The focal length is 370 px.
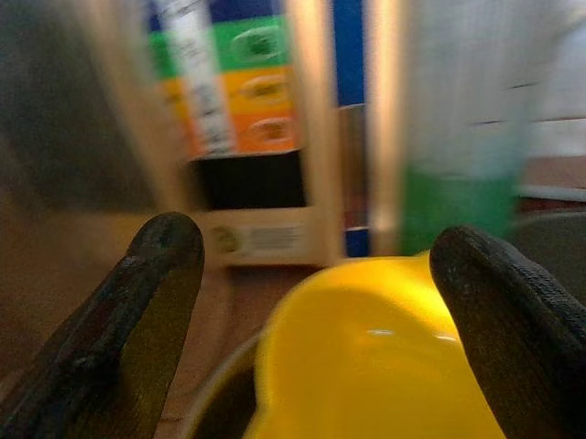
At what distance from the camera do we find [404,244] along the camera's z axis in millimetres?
213

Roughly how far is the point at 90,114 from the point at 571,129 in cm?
39.9

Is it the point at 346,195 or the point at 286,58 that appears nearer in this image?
the point at 286,58

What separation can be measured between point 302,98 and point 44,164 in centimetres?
11.4

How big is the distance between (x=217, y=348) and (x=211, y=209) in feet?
0.255

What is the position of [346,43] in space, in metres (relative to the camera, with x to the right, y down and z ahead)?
(0.021, -0.074, 0.155)

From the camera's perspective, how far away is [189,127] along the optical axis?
0.595 ft

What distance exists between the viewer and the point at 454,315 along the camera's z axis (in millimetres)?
92

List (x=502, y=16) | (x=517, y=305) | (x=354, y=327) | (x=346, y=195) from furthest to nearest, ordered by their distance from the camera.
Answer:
1. (x=346, y=195)
2. (x=354, y=327)
3. (x=502, y=16)
4. (x=517, y=305)

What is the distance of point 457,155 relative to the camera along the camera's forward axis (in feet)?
0.560

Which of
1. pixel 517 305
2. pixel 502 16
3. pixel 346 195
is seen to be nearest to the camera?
pixel 517 305

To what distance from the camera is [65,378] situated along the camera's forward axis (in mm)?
54

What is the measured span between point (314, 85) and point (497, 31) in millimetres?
74

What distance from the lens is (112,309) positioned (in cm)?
6.3

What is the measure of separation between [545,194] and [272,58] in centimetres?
25.9

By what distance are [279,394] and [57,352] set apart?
86 mm

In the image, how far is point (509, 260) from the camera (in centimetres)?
7.7

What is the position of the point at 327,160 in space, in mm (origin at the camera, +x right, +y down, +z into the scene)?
(16, -30, 186)

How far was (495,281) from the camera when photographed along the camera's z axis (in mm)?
76

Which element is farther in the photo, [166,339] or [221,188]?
[221,188]

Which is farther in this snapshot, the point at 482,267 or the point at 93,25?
the point at 93,25

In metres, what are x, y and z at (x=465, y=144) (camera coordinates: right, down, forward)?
(0.076, -0.034, 0.167)

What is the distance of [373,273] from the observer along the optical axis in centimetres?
16.9
